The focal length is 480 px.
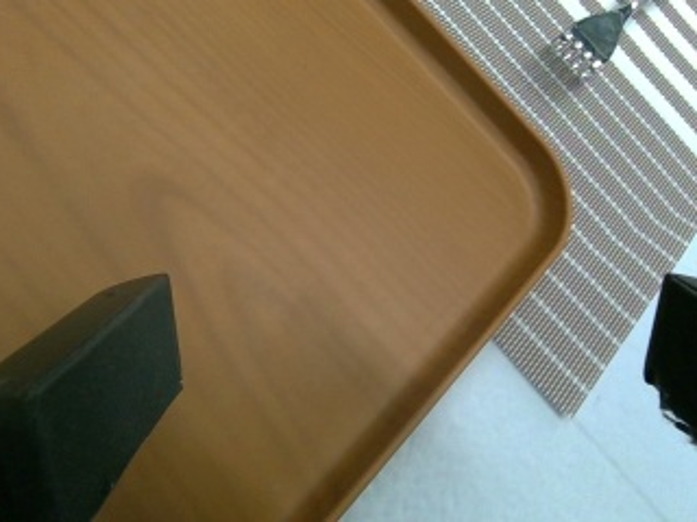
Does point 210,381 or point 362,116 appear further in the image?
point 362,116

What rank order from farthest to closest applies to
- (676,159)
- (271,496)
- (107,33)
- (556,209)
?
1. (676,159)
2. (556,209)
3. (107,33)
4. (271,496)

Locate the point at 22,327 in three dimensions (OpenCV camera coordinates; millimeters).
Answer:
(-89, 18, 132)

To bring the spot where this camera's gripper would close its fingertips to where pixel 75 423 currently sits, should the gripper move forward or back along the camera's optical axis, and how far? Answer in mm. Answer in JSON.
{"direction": "back", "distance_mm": 50}

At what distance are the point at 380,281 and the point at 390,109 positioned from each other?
0.067 metres

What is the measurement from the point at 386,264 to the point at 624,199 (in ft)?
0.394

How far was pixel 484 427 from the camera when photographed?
6.39 inches

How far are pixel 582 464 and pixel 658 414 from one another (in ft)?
0.141

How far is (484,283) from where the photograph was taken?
17.2 cm

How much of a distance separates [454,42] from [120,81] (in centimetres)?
12.1

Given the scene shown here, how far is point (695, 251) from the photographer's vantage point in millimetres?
209

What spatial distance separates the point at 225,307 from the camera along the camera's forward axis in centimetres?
14.7

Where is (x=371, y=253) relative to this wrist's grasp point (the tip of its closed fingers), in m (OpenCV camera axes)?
(-0.005, -0.009, 0.051)

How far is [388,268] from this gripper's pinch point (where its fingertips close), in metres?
0.052

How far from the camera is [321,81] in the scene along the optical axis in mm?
175

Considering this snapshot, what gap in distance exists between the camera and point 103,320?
71mm

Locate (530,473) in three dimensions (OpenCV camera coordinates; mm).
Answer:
(64, 74, 163)

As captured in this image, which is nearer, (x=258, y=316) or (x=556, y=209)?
(x=258, y=316)

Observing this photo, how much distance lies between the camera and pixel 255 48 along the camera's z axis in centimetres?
17.1

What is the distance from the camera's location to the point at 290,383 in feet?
0.479

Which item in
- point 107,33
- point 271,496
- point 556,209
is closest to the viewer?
point 271,496

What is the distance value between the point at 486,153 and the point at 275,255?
9.4 centimetres

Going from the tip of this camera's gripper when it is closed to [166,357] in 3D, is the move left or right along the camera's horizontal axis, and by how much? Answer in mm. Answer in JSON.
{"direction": "left", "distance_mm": 46}

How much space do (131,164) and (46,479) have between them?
0.113 meters

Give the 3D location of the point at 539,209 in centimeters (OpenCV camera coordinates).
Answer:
(7.6, -2.0, 18.5)

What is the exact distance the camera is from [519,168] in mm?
188

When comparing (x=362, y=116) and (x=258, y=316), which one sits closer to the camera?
(x=258, y=316)
